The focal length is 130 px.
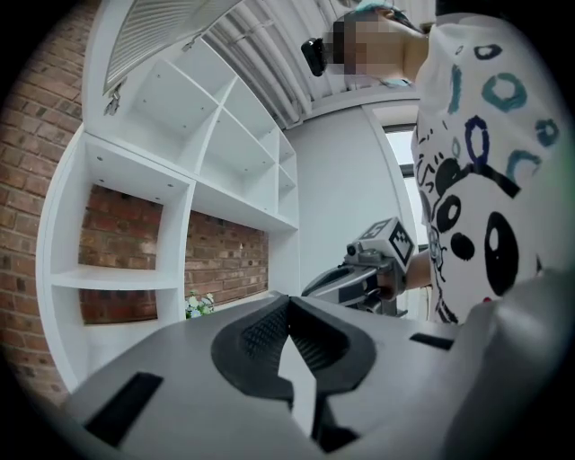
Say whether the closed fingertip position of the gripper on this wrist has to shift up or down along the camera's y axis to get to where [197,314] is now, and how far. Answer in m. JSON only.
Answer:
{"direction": "down", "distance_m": 0.215}

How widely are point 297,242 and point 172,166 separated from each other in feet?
2.548

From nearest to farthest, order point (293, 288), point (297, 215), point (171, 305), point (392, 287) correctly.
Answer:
point (392, 287) < point (171, 305) < point (293, 288) < point (297, 215)

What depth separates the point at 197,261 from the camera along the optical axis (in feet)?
1.846

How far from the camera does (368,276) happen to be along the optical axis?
154mm

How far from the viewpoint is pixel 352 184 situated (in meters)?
1.110

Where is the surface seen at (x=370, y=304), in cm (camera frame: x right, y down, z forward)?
(12.5, 11.1, 17.0)

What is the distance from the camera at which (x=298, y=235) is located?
91.2cm

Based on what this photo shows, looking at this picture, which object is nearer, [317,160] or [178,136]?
[178,136]

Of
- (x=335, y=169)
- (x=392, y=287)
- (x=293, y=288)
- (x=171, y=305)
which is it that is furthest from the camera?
(x=335, y=169)

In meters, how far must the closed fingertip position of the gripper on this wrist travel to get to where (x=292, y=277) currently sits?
0.809

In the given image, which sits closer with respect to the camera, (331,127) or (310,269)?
(310,269)

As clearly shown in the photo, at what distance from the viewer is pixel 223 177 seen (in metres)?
0.665

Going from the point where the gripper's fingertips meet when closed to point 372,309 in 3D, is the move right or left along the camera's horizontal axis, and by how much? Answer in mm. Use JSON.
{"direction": "right", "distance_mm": 115}

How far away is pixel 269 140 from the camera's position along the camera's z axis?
782mm

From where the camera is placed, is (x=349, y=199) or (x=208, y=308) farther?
(x=349, y=199)

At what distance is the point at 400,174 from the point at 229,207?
133.0 centimetres

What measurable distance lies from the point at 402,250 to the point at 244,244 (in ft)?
2.744

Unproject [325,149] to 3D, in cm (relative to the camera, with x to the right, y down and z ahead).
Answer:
(40.7, -86.2, 129.0)

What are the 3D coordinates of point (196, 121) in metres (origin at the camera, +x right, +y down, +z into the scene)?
(-0.363, -0.434, 0.392)

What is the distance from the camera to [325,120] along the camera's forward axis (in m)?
1.359

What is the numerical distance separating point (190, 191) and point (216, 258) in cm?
46.7

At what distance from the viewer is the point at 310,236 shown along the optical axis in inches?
47.64

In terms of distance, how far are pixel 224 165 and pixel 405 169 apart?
1682 millimetres

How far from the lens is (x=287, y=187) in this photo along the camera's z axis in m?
0.989

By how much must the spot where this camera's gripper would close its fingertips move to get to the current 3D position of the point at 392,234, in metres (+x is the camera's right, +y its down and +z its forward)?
(0.143, -0.048, 0.057)

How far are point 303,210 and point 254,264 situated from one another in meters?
0.677
